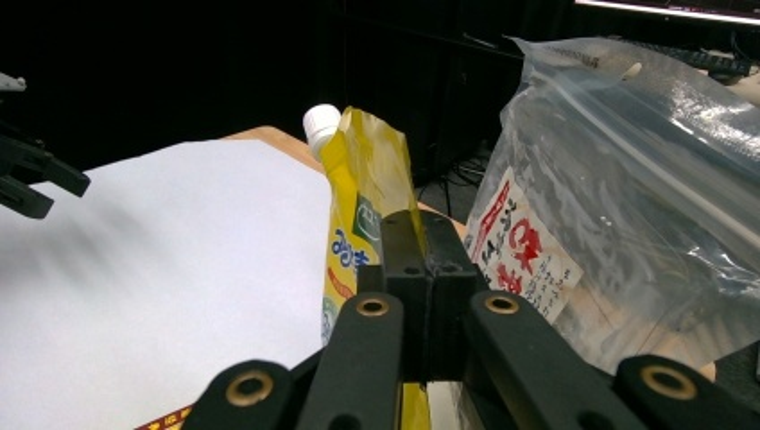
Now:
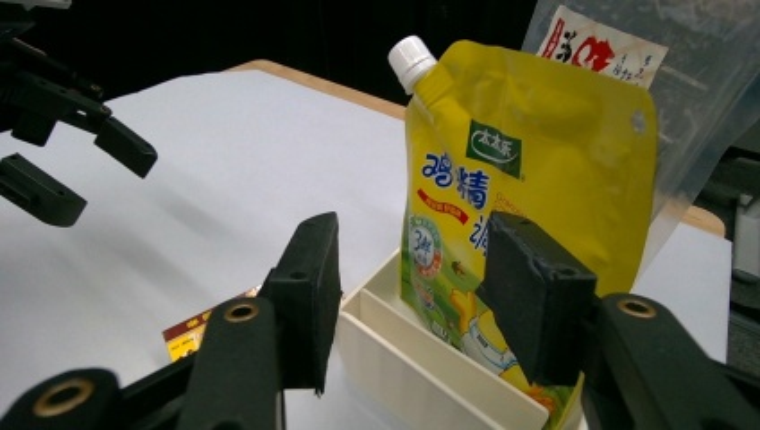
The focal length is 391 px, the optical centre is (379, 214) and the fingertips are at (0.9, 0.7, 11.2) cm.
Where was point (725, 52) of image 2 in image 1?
[627, 302]
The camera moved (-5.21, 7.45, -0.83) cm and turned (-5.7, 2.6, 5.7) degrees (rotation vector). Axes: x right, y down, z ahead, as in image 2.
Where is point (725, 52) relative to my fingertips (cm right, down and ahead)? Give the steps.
In image 1: (627, 302)
Lens distortion: small
Without the rotation = (627, 302) rotated by (5.7, -2.6, -5.7) degrees = (605, 237)
Shift in y = 237 - 52 = 185 px
Pixels from centre = 237 - 214 = 23 px
Depth = (focal length * move down - pixels from centre * move ahead) / shift = (391 * 7.45 - 23 * (-0.83)) / 185 = (2912.95 - (-19.09)) / 185 = 2932.04 / 185 = 15.8 cm
Right of the camera = (x - centre x) * depth / focal length = (725 - 379) * 15.8 / 391 = 14.0 cm
Down from the camera = (y - centre y) * depth / focal length = (52 - 214) * 15.8 / 391 = -6.5 cm
Offset = (right, down, depth) - fingertips = (14.0, -6.5, 15.8) - (0.9, 0.7, 11.2) = (13.1, -7.2, 4.6) cm
Between the fingers? no
